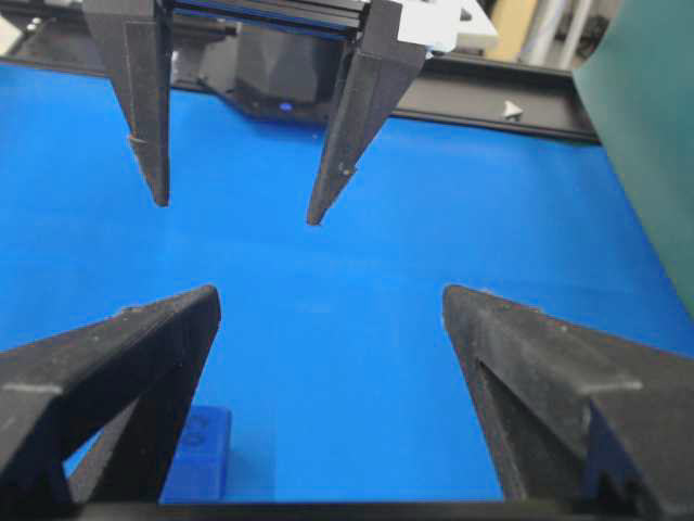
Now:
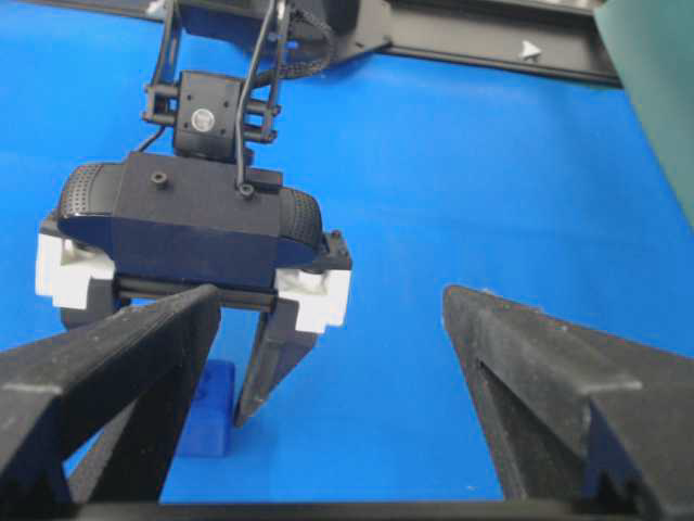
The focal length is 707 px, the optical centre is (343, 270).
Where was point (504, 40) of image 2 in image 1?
[487, 101]
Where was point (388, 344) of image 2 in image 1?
[379, 393]
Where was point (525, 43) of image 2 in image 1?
[507, 104]
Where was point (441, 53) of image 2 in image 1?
[428, 114]
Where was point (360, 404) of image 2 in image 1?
[352, 452]
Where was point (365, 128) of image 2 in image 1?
[356, 185]
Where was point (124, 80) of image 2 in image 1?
[124, 142]
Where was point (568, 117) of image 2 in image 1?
[550, 173]
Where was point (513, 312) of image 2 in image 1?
on the gripper
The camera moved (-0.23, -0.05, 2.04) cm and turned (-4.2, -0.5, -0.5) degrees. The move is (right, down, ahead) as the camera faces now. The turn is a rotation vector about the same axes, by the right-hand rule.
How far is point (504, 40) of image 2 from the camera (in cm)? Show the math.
Same point in image 1: (487, 101)
Lens distortion: small
Corrected for the turn = (487, 101) rotated by (4.2, 0.5, 0.5) degrees = (498, 46)
Disparity in x = 498 - 504 = -6 px, too small to triangulate
Depth by eye ≈ 77.6 cm
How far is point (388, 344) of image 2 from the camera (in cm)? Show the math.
Same point in image 1: (379, 393)
Lens distortion: small
Corrected for the turn = (379, 393) rotated by (4.2, 0.5, 0.5) degrees = (384, 341)
Disparity in x = 384 - 388 = -4 px, too small to triangulate
Depth by eye ≈ 47.6 cm
